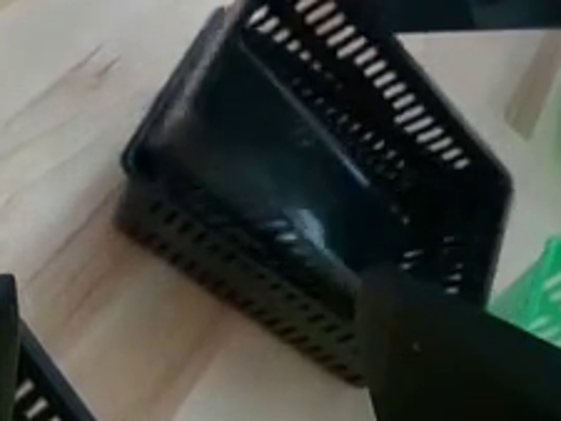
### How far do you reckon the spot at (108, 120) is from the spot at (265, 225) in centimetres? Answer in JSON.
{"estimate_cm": 10.4}

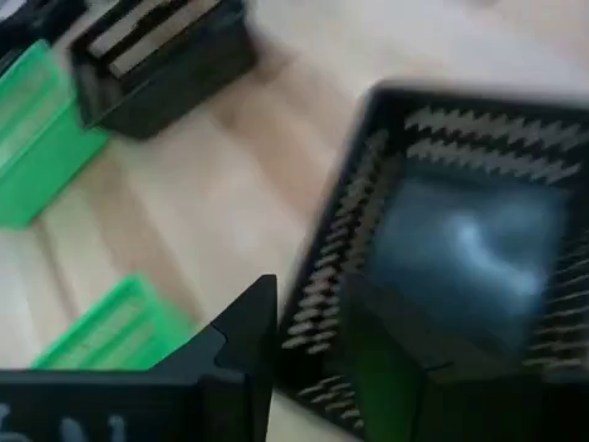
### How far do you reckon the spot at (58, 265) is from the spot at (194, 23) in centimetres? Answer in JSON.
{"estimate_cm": 24.5}

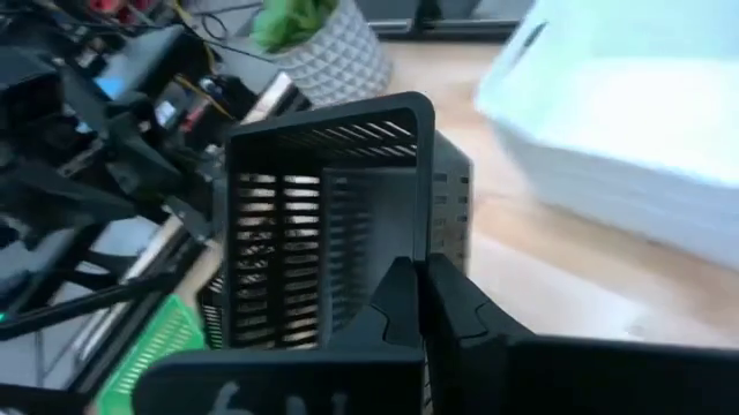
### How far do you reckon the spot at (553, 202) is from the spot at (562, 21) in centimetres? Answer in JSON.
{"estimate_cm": 14.6}

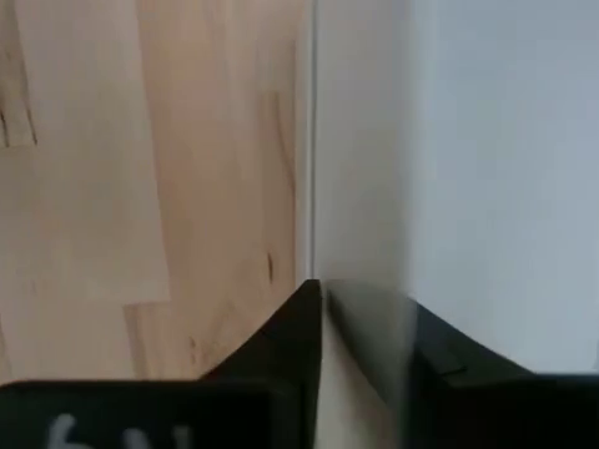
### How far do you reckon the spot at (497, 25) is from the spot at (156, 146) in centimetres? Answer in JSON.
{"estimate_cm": 15.2}

